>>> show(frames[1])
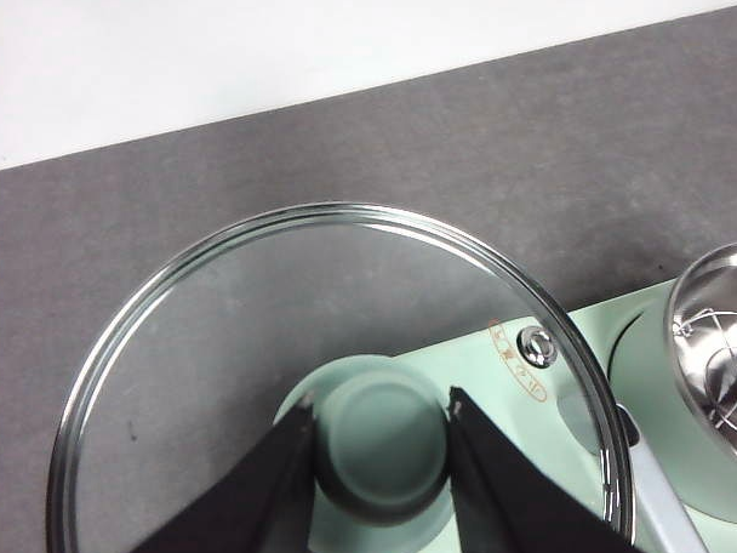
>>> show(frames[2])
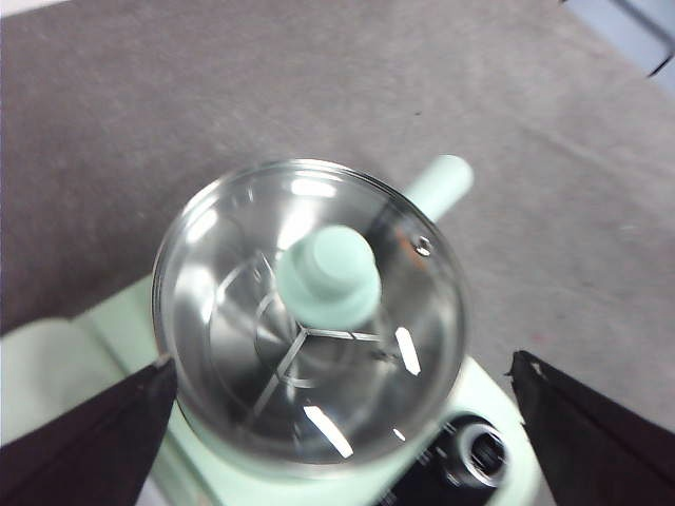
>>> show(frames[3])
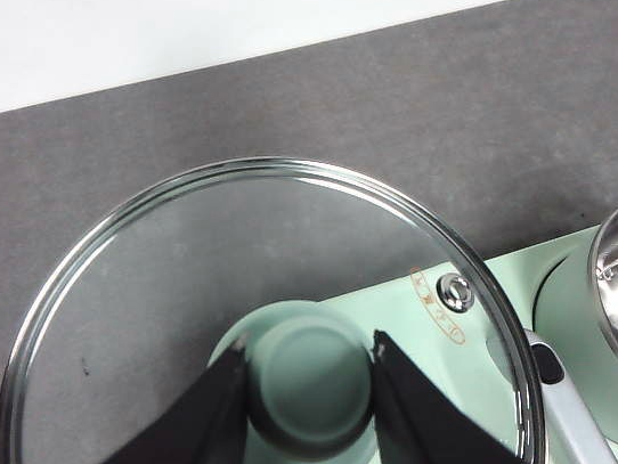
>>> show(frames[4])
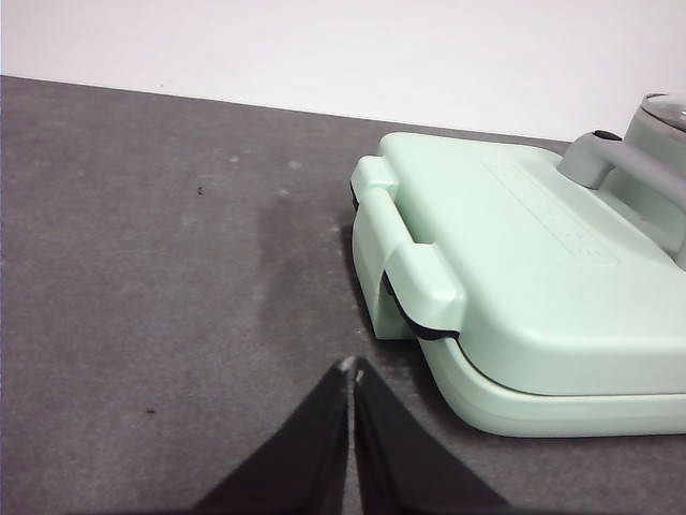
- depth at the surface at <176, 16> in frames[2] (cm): 49
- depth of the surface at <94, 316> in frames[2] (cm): 28
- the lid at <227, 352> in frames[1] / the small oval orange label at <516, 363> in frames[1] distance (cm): 27
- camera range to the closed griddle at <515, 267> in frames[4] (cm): 25
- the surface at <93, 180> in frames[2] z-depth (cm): 39
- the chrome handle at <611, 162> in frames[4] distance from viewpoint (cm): 33
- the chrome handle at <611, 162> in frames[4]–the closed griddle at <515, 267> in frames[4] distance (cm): 14
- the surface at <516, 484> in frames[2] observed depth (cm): 30
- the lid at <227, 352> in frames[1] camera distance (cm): 40
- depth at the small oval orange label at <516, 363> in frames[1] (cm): 18
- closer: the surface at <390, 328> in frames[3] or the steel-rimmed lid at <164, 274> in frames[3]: surface at <390, 328> in frames[3]
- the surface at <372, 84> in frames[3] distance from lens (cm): 55
